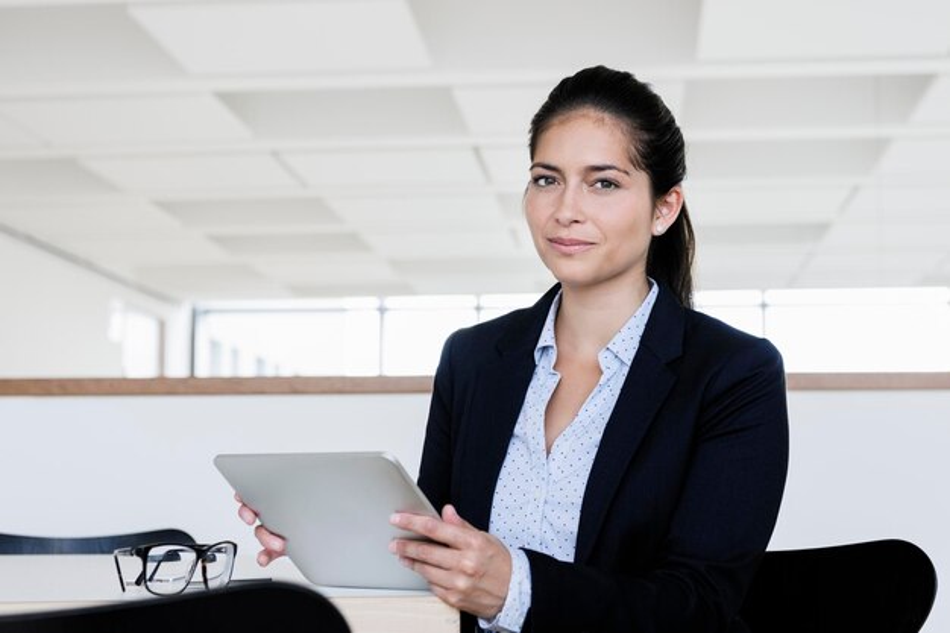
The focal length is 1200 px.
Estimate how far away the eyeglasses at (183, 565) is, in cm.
128.0
